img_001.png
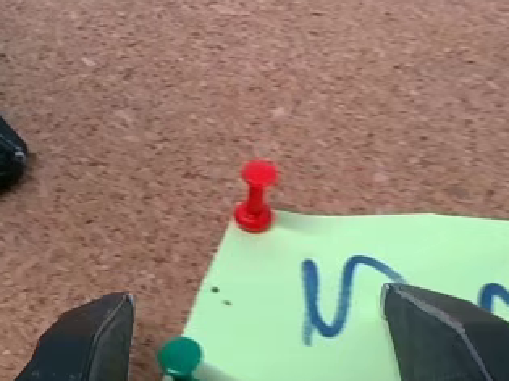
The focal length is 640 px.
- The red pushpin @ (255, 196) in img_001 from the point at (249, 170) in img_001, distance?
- Roughly 5 mm in a straight line.
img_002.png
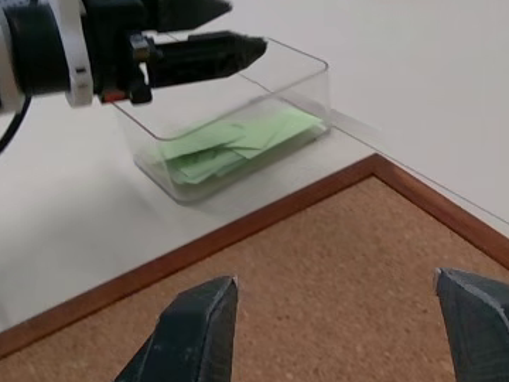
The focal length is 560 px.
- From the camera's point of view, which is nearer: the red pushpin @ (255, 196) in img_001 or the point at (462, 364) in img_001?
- The point at (462, 364) in img_001 is nearer.
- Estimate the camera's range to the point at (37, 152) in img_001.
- 142 mm from the camera.
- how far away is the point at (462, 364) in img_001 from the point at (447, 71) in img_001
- Estimated: 94 mm.
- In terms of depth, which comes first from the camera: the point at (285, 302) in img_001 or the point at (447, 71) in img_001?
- The nearer one is the point at (285, 302) in img_001.
